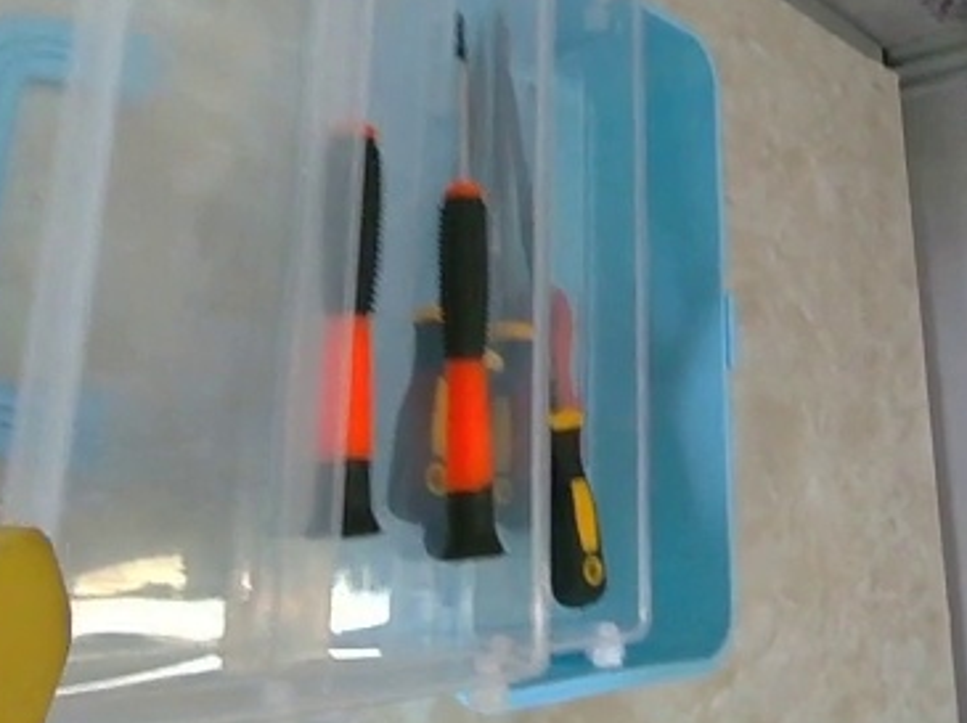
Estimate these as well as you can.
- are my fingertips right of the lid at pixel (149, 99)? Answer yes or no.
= Yes.
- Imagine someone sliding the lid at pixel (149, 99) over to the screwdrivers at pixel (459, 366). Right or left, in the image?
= right
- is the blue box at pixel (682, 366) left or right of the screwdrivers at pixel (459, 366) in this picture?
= right
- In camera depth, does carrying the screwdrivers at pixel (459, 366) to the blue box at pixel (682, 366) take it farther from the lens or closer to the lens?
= farther
